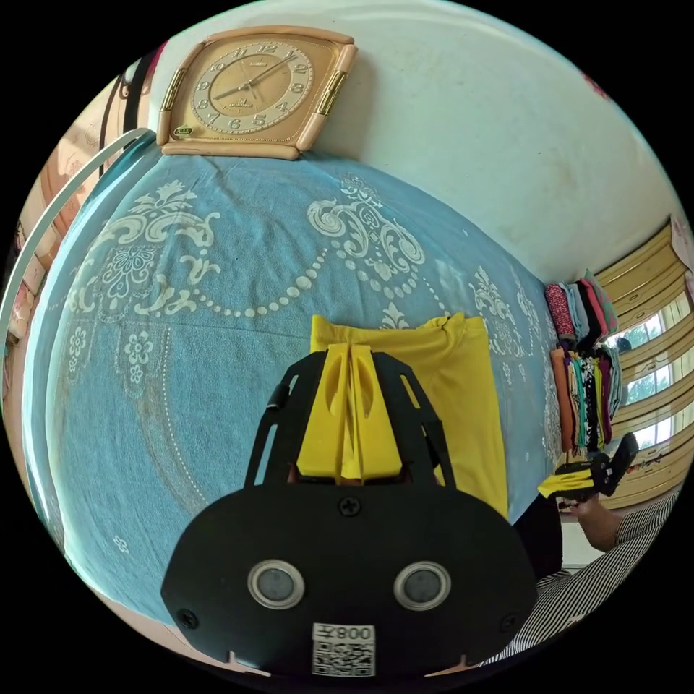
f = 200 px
Question: Hey, which is nearer the camera, the point at column 384, row 227 or the point at column 311, row 217? Tell me briefly.
Answer: the point at column 311, row 217

Question: Next: the point at column 491, row 342 or the point at column 229, row 480, which is closer to the camera? Tell me briefly.
Answer: It's the point at column 229, row 480.

Question: What distance is there between the point at column 491, row 342 and the point at column 384, row 227? Tell me briefly.
Answer: Somewhere around 41.6 centimeters.

